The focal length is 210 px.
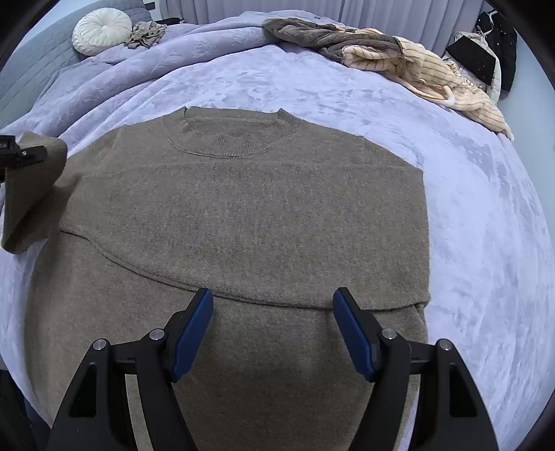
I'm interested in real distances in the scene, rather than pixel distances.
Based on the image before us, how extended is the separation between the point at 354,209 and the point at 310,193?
42 millimetres

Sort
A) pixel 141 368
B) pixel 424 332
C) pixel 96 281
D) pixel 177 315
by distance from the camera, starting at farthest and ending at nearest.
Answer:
pixel 96 281
pixel 424 332
pixel 177 315
pixel 141 368

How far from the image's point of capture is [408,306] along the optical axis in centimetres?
13.1

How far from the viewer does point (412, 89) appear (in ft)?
1.010

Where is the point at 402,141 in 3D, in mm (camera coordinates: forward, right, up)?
(226, 176, 129)

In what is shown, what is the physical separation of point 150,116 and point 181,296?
0.280 meters

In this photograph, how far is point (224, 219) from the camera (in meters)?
0.175

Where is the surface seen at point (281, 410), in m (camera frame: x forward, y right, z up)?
(0.107, 0.006, -0.114)

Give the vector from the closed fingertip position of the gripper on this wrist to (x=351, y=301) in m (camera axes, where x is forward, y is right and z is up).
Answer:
(-0.029, 0.040, 0.004)

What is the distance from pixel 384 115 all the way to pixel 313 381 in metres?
0.332

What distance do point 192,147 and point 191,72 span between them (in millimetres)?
251

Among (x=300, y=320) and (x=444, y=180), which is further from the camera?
(x=444, y=180)

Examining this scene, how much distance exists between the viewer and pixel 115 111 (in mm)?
264

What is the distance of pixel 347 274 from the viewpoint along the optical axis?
0.494ft

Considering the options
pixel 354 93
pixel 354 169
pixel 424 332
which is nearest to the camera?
pixel 424 332

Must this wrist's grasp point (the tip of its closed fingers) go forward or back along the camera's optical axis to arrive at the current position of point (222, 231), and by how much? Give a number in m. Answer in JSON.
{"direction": "forward", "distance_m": 0.041}

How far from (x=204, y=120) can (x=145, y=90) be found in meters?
0.221

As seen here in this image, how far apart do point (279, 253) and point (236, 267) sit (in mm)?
35

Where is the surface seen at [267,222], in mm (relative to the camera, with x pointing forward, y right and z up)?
(174, -3, 12)

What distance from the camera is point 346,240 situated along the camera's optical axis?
165mm

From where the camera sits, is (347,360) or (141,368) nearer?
(141,368)

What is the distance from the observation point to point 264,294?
0.481 ft

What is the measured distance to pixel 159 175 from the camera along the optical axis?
0.638ft

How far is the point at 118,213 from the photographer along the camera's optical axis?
0.572 feet

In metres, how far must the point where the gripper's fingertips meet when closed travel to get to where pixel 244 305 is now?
0.029

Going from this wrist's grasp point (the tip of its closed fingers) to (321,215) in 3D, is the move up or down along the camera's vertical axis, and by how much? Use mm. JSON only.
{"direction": "up", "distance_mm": 55}

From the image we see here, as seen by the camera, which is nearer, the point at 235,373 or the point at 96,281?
the point at 235,373
